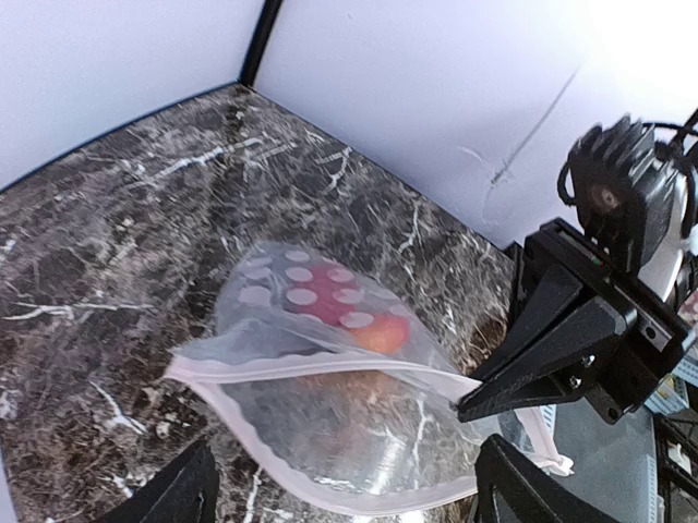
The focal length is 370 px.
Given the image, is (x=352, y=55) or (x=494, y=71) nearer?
(x=494, y=71)

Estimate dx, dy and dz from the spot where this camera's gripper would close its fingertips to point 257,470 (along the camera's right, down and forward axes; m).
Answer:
(-0.078, 0.138, 0.212)

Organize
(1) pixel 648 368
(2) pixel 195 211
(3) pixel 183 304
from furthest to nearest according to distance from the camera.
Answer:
1. (2) pixel 195 211
2. (3) pixel 183 304
3. (1) pixel 648 368

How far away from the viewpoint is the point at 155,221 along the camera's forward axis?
0.43 metres

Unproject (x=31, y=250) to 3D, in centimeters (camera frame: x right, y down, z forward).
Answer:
(-35.7, -1.5, 33.0)

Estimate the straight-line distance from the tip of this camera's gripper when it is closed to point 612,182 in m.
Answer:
0.12

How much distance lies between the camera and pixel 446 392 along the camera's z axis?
0.481 ft

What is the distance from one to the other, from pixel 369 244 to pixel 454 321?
173 millimetres

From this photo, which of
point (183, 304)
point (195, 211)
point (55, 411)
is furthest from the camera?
point (195, 211)

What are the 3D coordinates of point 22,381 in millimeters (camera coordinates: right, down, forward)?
(-298, 112, 251)

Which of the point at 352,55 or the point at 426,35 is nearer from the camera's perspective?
the point at 426,35

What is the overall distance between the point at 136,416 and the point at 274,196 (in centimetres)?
36.6

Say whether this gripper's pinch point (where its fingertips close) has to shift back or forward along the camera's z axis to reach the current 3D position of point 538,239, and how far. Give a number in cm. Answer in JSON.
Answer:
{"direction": "forward", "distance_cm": 7.9}

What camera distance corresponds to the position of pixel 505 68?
58.3 cm

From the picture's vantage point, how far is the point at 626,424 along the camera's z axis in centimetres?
54.8

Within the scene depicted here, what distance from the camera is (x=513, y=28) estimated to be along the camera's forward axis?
0.53 m

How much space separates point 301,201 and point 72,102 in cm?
38.9

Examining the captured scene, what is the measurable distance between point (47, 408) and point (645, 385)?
435mm

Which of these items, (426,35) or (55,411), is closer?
(55,411)

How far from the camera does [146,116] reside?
563mm

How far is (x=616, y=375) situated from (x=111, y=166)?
59.1 centimetres

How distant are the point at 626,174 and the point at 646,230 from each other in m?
0.02

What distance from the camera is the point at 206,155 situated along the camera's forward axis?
549 millimetres

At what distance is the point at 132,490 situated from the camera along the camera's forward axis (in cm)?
24.4

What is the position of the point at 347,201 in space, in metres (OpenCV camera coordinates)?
(0.013, -0.102, 0.614)

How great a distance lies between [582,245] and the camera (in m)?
0.16

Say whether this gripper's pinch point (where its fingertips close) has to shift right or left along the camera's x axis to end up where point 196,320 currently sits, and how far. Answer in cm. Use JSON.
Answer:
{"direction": "left", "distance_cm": 15.5}
